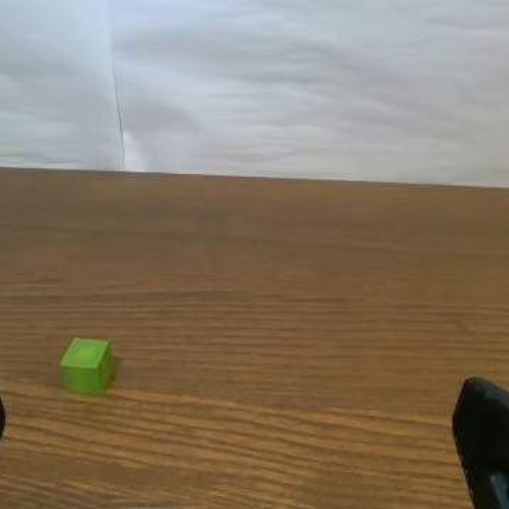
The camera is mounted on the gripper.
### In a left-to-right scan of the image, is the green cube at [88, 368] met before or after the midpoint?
before

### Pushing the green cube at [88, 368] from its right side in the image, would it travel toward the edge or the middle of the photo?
the edge

